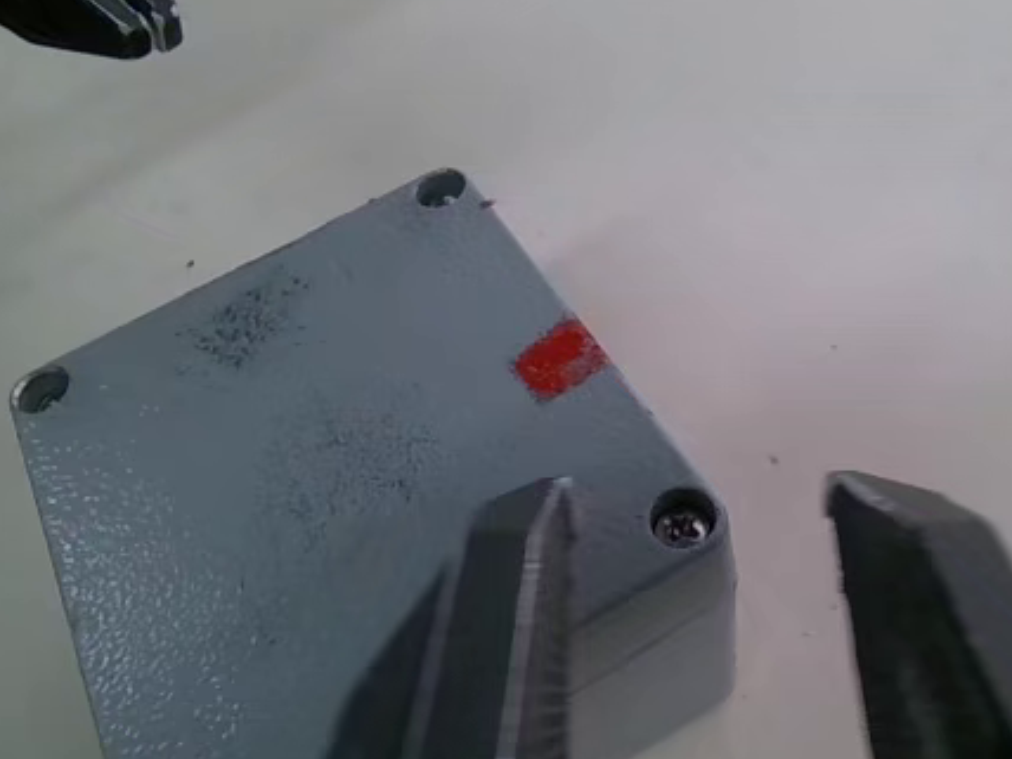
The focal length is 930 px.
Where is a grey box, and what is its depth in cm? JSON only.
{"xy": [258, 464], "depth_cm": 11.9}
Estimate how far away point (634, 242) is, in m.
0.20
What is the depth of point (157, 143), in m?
0.24
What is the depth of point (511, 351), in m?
0.12
